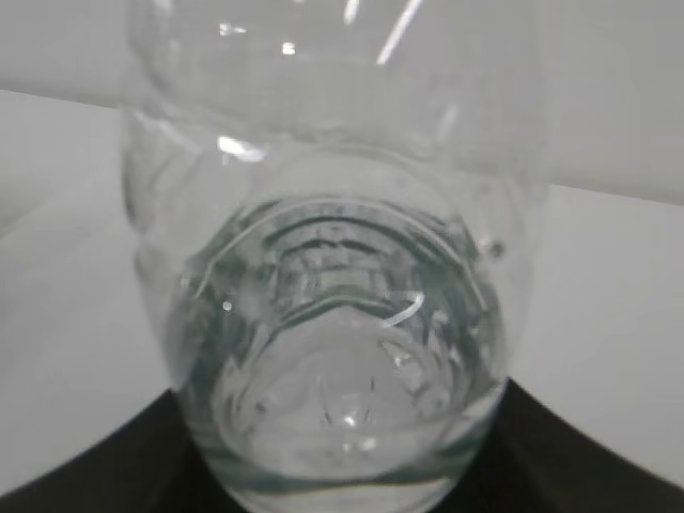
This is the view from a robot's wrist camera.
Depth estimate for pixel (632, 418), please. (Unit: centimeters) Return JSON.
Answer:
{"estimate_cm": 25}
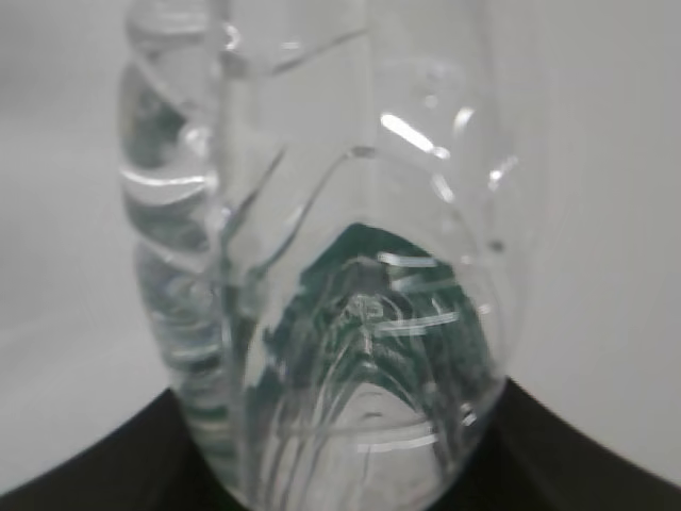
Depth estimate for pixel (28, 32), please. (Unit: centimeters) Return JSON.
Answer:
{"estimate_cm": 20}
